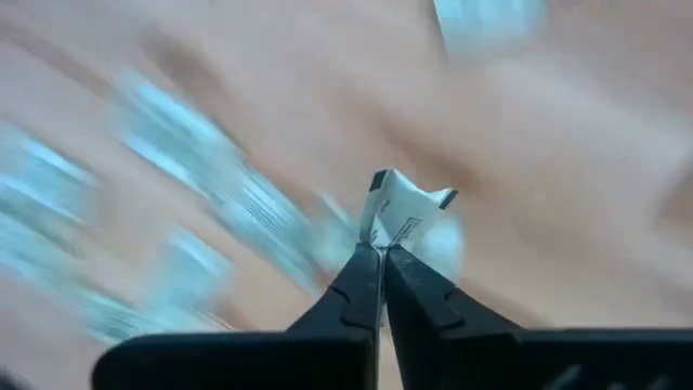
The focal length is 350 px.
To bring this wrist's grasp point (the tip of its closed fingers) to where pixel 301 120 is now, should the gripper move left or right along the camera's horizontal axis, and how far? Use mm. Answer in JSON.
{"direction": "left", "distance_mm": 32}

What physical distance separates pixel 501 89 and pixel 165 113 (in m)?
0.149

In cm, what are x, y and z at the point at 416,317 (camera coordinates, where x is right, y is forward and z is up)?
(1.3, 7.1, -2.4)

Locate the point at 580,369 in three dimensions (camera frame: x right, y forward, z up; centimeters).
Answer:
(2.4, 3.7, -1.9)

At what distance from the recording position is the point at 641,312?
134 mm

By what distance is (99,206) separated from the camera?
0.624 ft

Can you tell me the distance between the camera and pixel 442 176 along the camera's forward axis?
0.142 m

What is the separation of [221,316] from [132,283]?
0.186ft

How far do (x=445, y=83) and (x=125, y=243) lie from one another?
182 millimetres

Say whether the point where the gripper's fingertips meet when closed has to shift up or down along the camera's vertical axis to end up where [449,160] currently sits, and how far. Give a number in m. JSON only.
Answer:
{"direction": "up", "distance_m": 0.032}

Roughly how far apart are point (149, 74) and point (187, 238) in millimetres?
81

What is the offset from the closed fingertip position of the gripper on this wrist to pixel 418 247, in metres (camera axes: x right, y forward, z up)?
(0.017, 0.038, -0.003)

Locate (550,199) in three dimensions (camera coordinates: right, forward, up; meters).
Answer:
(0.075, 0.133, -0.001)

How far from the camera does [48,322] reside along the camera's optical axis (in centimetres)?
22.1

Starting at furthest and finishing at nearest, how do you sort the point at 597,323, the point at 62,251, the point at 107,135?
the point at 62,251 → the point at 107,135 → the point at 597,323

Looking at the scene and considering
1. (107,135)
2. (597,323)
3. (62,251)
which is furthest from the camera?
(62,251)

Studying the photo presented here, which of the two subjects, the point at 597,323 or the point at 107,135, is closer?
the point at 597,323

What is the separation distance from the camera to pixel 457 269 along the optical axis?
14.7 centimetres

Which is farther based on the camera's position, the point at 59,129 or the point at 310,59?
the point at 59,129

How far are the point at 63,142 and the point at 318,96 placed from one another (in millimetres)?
147

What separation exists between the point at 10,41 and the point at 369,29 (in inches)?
7.52

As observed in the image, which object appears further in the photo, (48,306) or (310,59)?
(48,306)

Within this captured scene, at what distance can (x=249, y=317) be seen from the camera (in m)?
0.180

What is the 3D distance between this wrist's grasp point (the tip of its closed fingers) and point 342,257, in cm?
5.3

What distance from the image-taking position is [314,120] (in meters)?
0.150

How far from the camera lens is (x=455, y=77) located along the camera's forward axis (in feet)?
0.436

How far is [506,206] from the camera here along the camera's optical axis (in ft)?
0.453
